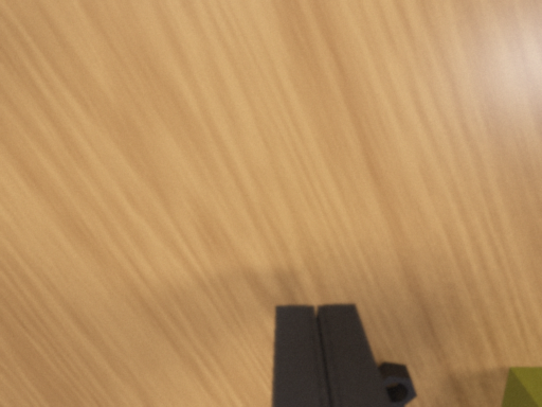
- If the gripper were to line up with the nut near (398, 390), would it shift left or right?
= right
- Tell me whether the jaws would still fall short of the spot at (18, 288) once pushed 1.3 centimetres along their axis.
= Yep
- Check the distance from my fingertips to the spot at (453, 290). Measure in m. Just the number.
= 0.049
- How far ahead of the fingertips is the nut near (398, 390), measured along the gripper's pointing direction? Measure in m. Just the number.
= 0.011
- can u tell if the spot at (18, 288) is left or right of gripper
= left
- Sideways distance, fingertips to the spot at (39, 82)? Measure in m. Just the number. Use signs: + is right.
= -0.073
